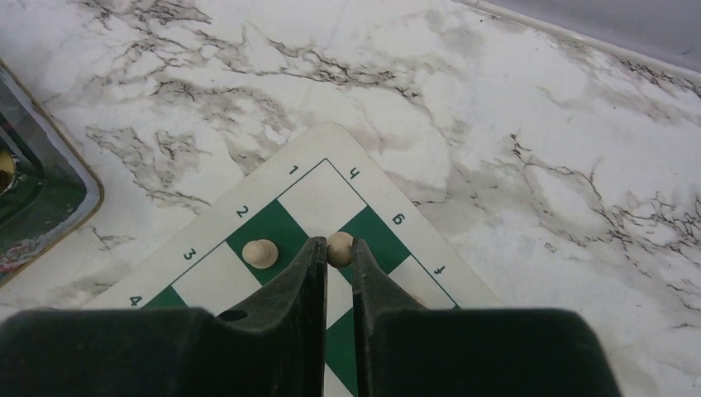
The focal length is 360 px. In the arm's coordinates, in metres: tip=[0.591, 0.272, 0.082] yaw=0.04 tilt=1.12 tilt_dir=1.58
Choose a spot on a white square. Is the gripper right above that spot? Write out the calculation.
White square: pixel (322, 203)
Going straight down, the gripper lands at: (339, 257)
Offset right in the image ≈ -0.009 m
Offset up in the image ≈ 0.031 m
Image right, in the arm's axes = (cos(yaw), sin(yaw)) = (cos(0.04), sin(0.04)) = (0.999, 0.040)
Image up, in the arm's axes = (-sin(yaw), cos(yaw)) = (-0.040, 0.999)
Move = offset right * image right + offset up * image up = -0.009 * (0.999, 0.040) + 0.031 * (-0.040, 0.999) = (-0.010, 0.031) m
Goal = tip + move = (0.591, 0.272) + (-0.010, 0.031) = (0.581, 0.303) m
Length of the move = sqrt((-0.010)^2 + 0.031^2) = 0.033 m
Lined up (within 0.02 m)? 0.033 >= 0.02, so no
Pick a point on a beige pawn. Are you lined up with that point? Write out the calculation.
Beige pawn: pixel (259, 252)
Going straight down, the gripper lands at: (339, 257)
Offset right in the image ≈ -0.039 m
Offset up in the image ≈ 0.001 m
Image right, in the arm's axes = (cos(yaw), sin(yaw)) = (cos(0.04), sin(0.04)) = (0.999, 0.040)
Image up, in the arm's axes = (-sin(yaw), cos(yaw)) = (-0.040, 0.999)
Move = offset right * image right + offset up * image up = -0.039 * (0.999, 0.040) + 0.001 * (-0.040, 0.999) = (-0.039, -0.001) m
Goal = tip + move = (0.591, 0.272) + (-0.039, -0.001) = (0.552, 0.271) m
Length of the move = sqrt((-0.039)^2 + (-0.001)^2) = 0.039 m
Lined up (within 0.02 m)? 0.039 >= 0.02, so no
